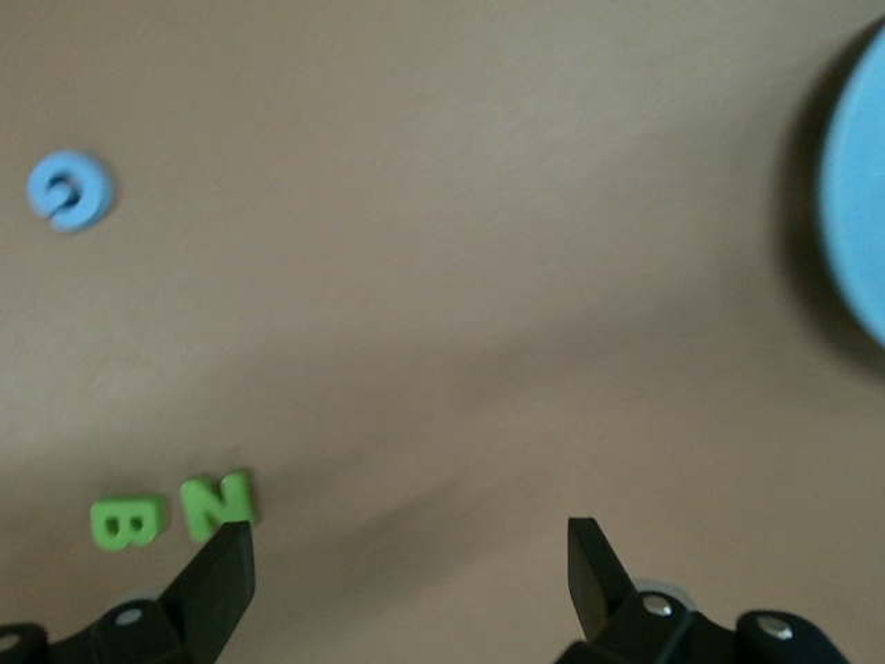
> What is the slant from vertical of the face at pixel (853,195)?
about 77 degrees
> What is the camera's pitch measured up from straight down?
about 7 degrees
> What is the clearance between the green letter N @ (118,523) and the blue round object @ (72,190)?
about 12.8 cm
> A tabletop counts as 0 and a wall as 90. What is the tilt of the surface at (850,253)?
about 36 degrees
